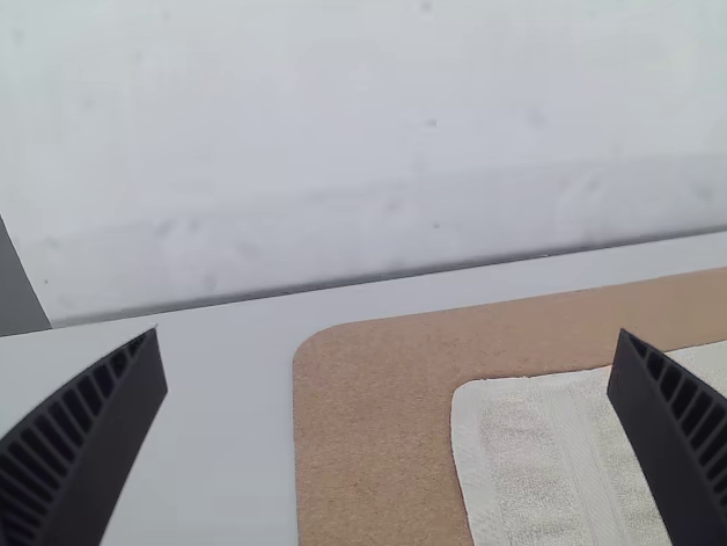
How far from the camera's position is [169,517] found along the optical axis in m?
0.362

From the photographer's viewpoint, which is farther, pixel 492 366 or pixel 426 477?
pixel 492 366

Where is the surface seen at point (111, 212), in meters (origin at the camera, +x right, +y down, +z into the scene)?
(-0.345, -0.083, 0.806)

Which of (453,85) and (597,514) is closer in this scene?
(597,514)

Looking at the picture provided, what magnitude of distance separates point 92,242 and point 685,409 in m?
0.865

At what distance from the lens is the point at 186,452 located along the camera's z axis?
402mm

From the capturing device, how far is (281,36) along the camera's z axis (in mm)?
675

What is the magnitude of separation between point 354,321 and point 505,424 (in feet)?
0.477

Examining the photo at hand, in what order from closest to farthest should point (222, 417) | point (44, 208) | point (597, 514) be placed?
point (597, 514) < point (222, 417) < point (44, 208)

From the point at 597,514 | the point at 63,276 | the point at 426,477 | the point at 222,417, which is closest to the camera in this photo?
the point at 597,514

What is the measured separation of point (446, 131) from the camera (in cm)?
77.7

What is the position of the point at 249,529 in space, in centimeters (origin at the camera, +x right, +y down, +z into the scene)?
(-7.0, 15.3, 35.2)

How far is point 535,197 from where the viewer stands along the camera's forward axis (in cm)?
85.8

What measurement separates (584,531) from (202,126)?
623mm

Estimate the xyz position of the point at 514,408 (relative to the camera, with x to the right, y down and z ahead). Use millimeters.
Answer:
(98, 88, 400)

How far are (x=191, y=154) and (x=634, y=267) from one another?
53.8 cm

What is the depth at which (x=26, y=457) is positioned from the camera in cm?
8.1

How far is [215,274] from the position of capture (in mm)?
897

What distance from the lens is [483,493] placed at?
35.3 centimetres

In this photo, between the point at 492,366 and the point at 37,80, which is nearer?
the point at 492,366

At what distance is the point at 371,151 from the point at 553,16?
28.8 cm

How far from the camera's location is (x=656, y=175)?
0.842 meters

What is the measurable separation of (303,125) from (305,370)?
1.295 feet
